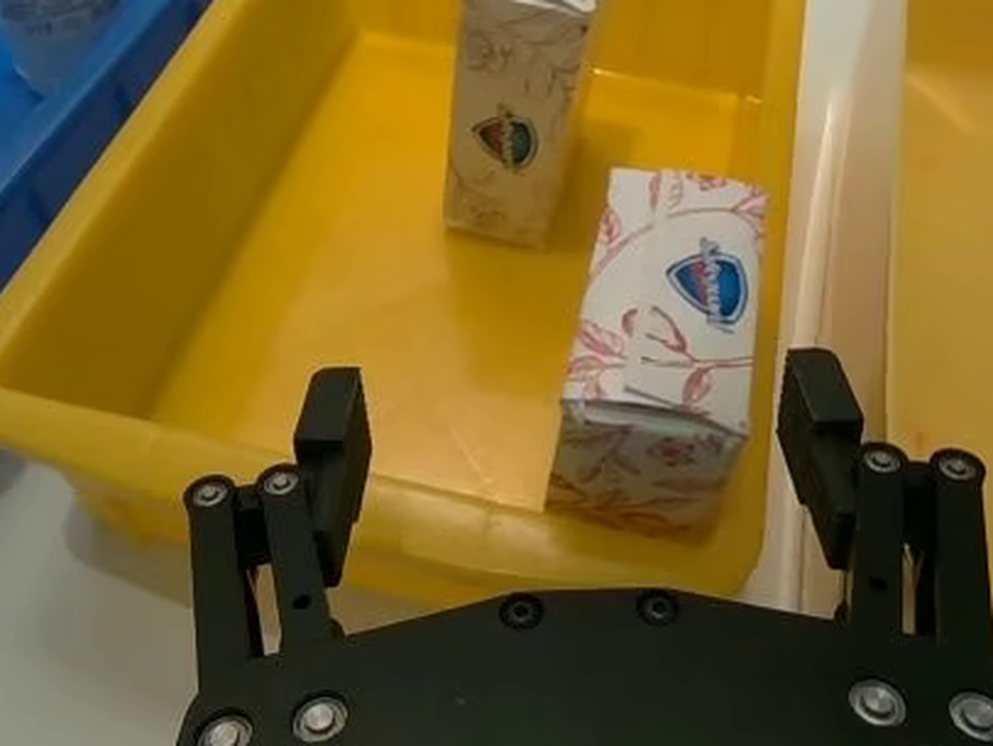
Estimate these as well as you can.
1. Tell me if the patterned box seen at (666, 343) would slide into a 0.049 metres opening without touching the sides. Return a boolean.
true
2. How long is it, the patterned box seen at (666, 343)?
0.070 metres
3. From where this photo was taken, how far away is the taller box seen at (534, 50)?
0.246 metres
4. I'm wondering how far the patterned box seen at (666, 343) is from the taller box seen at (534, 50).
0.107 metres
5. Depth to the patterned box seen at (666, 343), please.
0.169 metres
